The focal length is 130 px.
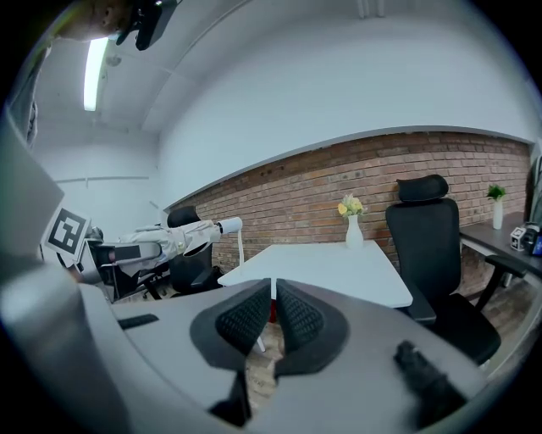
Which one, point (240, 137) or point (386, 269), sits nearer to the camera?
point (386, 269)

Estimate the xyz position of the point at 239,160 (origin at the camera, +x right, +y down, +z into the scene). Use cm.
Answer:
(-29.0, -48.2, 103.1)

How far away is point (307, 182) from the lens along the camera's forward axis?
92.5cm

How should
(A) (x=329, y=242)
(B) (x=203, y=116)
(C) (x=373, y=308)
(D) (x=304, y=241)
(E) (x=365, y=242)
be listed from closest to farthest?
1. (C) (x=373, y=308)
2. (E) (x=365, y=242)
3. (A) (x=329, y=242)
4. (D) (x=304, y=241)
5. (B) (x=203, y=116)

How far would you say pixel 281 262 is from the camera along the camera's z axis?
73.4cm

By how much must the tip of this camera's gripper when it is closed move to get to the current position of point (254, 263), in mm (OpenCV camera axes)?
(-109, 240, 668)

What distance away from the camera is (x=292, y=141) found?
796 mm

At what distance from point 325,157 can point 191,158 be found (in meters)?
1.548

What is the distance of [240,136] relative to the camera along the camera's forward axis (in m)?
0.989

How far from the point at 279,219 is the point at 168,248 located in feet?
3.030

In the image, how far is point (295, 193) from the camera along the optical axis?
0.979 meters

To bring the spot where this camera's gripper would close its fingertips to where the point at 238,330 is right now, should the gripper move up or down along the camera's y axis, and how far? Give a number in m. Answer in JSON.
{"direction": "down", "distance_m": 0.019}

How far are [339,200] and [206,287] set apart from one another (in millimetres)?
1007

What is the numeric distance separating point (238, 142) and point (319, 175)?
741 mm

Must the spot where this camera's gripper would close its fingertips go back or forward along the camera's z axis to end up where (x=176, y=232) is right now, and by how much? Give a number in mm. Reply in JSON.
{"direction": "forward", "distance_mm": 93}

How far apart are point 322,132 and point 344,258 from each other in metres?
0.763

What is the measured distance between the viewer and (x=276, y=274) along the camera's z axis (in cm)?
59.9

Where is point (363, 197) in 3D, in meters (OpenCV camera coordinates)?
(0.611, -0.132, 0.753)

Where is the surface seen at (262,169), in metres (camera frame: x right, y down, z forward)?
(-0.089, -0.421, 1.093)

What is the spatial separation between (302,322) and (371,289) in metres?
0.452

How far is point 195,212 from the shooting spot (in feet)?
3.298

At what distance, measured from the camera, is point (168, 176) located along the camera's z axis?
1.829 m

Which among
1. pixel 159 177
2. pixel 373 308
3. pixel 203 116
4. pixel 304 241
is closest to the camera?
pixel 373 308

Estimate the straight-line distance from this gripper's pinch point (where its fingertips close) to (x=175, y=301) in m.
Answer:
0.071

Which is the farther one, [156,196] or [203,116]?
[156,196]

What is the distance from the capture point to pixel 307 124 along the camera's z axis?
72.7 centimetres
